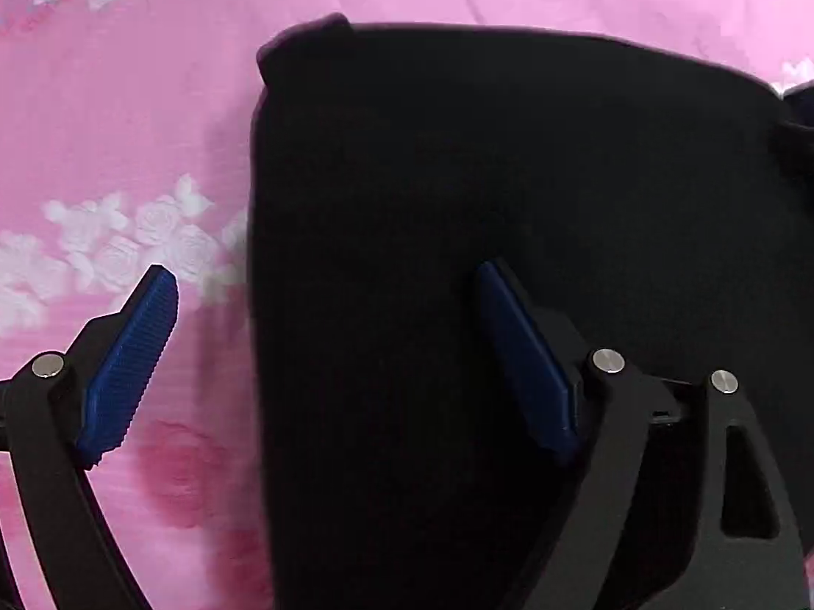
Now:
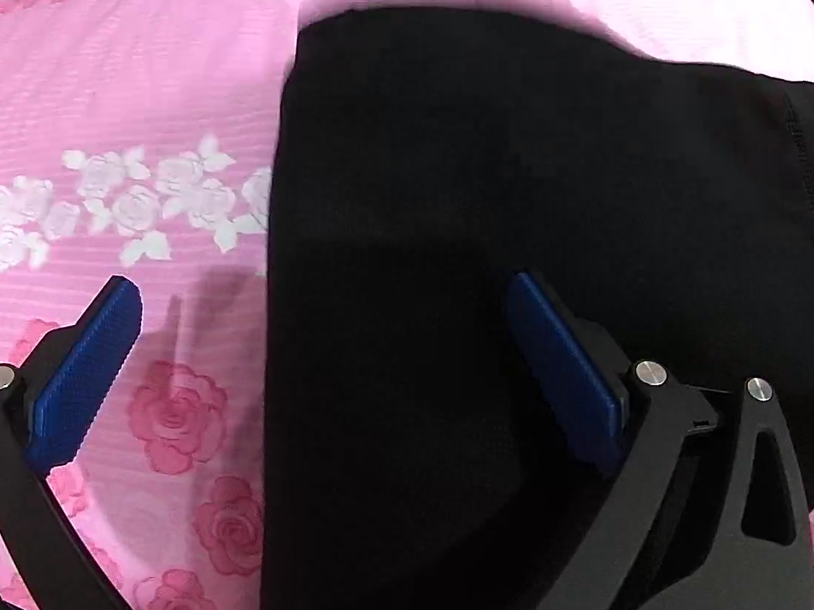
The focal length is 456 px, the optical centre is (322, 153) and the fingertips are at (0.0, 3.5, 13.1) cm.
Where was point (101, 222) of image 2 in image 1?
[86, 277]
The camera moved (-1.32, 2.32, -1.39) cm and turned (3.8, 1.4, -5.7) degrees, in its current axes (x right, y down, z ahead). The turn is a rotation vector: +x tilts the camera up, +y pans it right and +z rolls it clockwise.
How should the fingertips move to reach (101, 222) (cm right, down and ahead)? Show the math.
Match in image 1: (86, 277)
Lens distortion: too large to triangulate
Depth by eye ~ 17.1 cm
Right of the camera ~ -9.1 cm
Down from the camera ~ 2.8 cm
From the fingertips = (right, down, depth) - fingertips = (-9.1, 2.8, 17.1) - (0.0, 3.5, 13.1) = (-9.1, -0.7, 4.0) cm
Between the fingers? no
